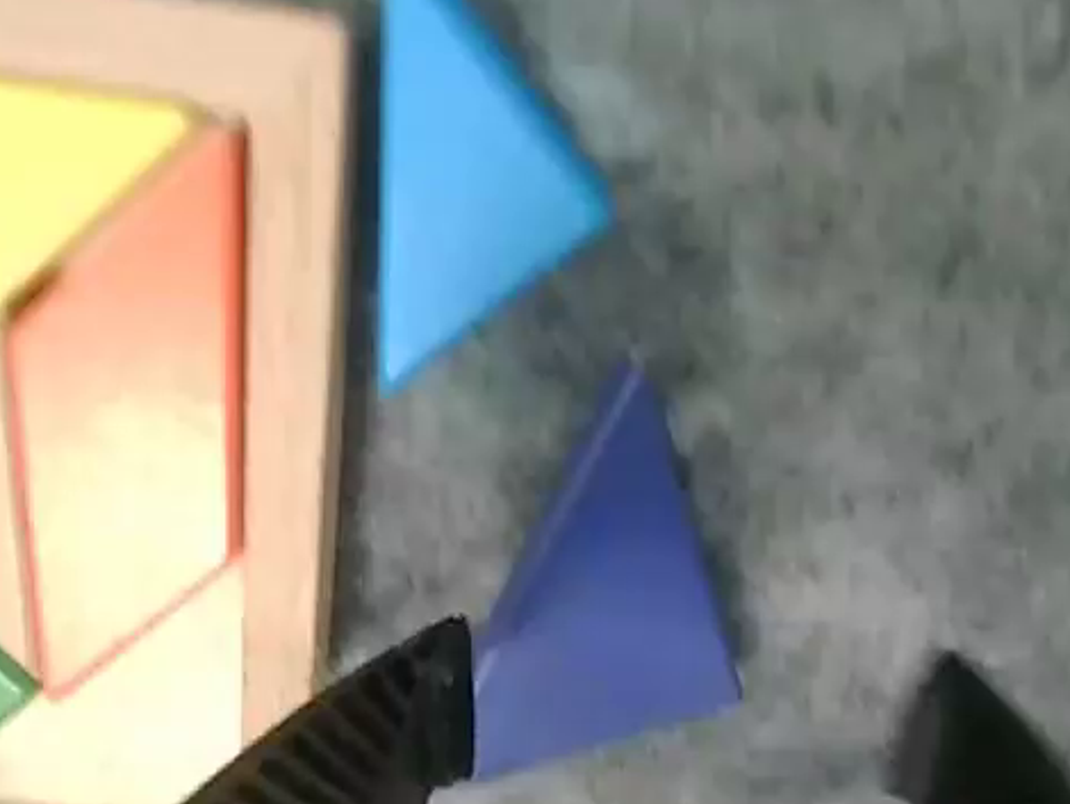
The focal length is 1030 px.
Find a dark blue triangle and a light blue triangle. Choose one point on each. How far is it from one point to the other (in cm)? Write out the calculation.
Dark blue triangle: pixel (604, 593), depth: about 12.6 cm
Light blue triangle: pixel (456, 192), depth: about 10.8 cm
Offset in the image plane: about 4.7 cm
Depth offset = 12.6 - 10.8 = 1.8 cm
Total distance = sqrt(offset in the image plane^2 + depth offset^2) = sqrt(4.7^2 + 1.8^2) = 5.0 cm
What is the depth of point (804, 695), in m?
0.138
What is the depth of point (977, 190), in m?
0.113
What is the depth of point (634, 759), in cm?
14.4
